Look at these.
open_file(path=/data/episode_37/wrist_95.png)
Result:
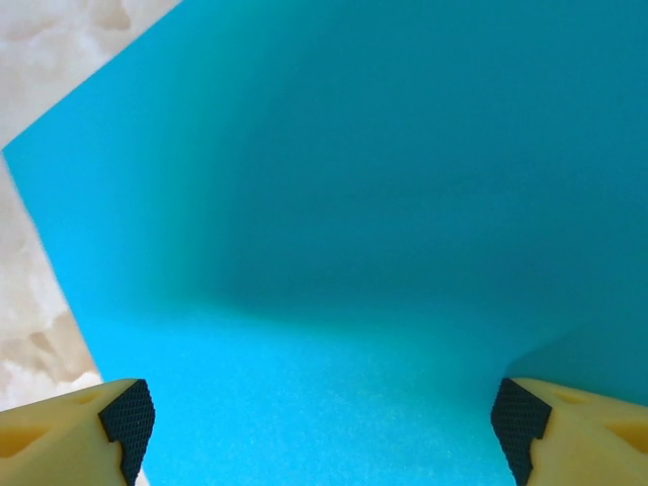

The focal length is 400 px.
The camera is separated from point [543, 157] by 0.081 m.
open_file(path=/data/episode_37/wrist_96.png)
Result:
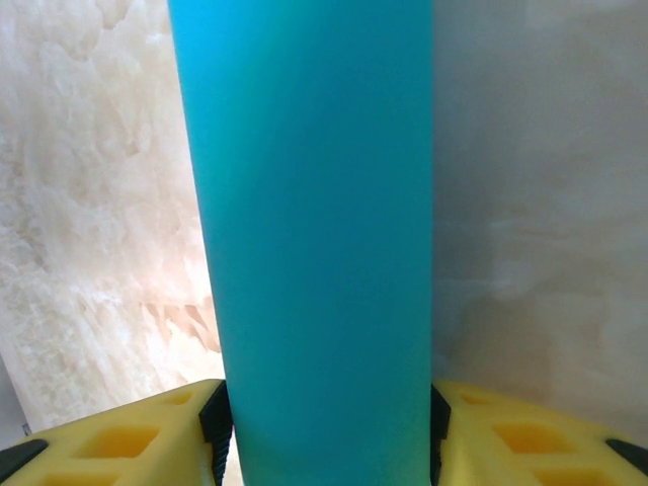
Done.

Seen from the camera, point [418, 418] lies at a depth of 0.082 m.
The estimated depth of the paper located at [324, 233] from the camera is 0.068 m.
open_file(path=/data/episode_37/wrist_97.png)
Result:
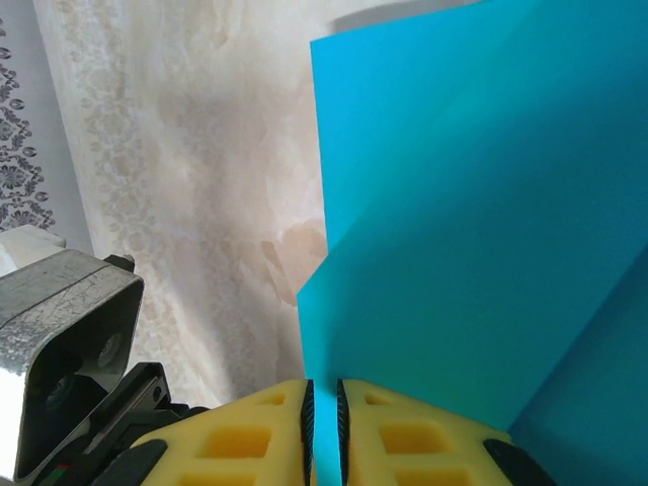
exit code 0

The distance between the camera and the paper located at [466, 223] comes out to 0.066 m.
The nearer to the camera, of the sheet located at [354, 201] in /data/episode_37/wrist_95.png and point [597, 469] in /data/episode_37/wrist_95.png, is point [597, 469] in /data/episode_37/wrist_95.png.
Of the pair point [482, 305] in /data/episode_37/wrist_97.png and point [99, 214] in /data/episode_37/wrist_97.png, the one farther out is point [99, 214] in /data/episode_37/wrist_97.png.
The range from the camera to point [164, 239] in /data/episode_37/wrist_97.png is 0.235 m.
